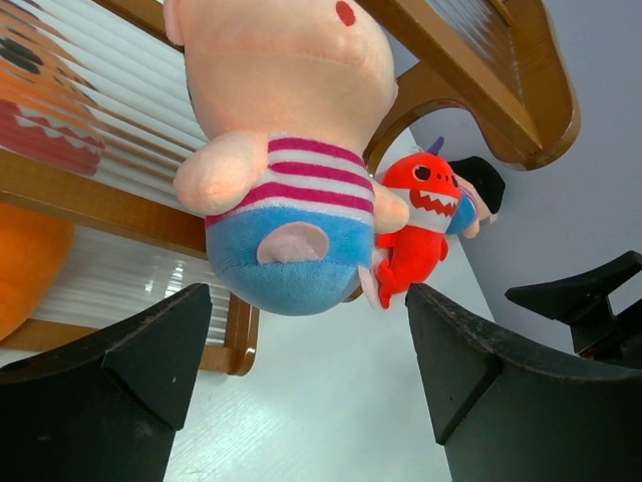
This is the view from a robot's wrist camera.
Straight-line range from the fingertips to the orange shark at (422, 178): 0.408 m.
